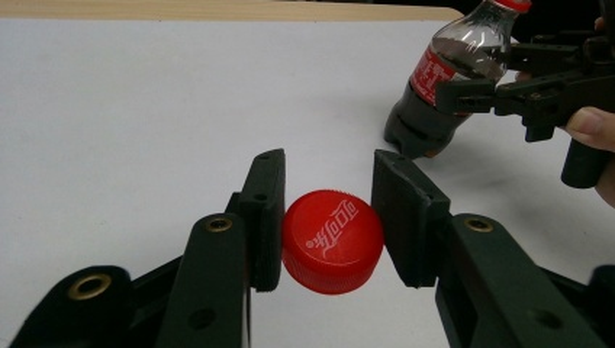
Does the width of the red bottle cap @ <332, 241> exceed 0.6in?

yes

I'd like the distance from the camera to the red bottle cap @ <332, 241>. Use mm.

89mm

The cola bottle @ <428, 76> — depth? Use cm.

25.4cm

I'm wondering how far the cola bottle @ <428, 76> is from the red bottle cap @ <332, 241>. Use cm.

21.2cm

